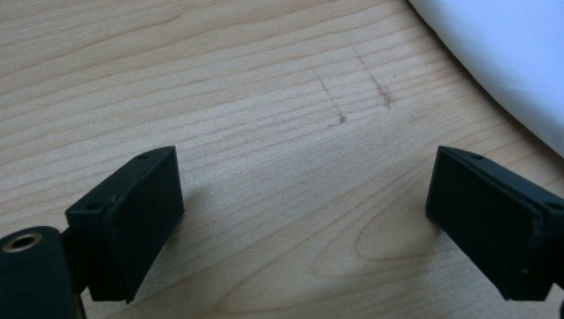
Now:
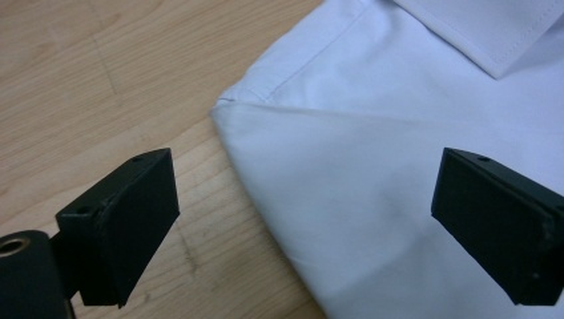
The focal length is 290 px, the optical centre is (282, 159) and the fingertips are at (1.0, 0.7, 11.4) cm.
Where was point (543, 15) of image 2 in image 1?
out of view
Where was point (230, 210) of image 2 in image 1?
[419, 61]
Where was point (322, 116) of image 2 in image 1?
out of view
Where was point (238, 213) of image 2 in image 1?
[428, 64]
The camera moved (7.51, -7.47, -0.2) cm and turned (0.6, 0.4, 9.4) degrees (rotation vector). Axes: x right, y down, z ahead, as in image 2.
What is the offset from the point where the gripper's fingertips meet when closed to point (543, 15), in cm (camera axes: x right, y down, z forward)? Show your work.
Match in image 1: out of view, so can't triangulate
Depth by eye ≈ 13.6 cm
Right of the camera = (x - centre x) × depth / focal length = (543 - 282) × 13.6 / 290 = 12.2 cm
Down from the camera = (y - centre y) × depth / focal length = (15 - 159) × 13.6 / 290 = -6.8 cm
Offset = (right, down, depth) - fingertips = (12.2, -6.8, 13.6) - (1.0, 0.7, 11.4) = (11.2, -7.5, 2.2) cm
Between the fingers? no
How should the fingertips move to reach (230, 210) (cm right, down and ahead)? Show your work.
Match in image 1: (419, 61)
Lens distortion: small
With the camera's turn undone = (419, 61) rotated by (-0.6, -0.4, -9.4) degrees = (399, 44)
Shift in x = 399 - 230 = 169 px
Pixels from centre = 399 - 282 = 117 px
Depth = (focal length × move right - pixels from centre × move ahead) / shift = (290 × 7.51 - 117 × (-0.2)) / 169 = (2177.9 - (-23.4)) / 169 = 2201.3 / 169 = 13.0 cm
Right of the camera = (x - centre x) × depth / focal length = (230 - 282) × 13.0 / 290 = -2.3 cm
Down from the camera = (y - centre y) × depth / focal length = (210 - 159) × 13.0 / 290 = 2.3 cm
Offset = (right, down, depth) - fingertips = (-2.3, 2.3, 13.0) - (1.0, 0.7, 11.4) = (-3.3, 1.6, 1.6) cm
Between the fingers? no
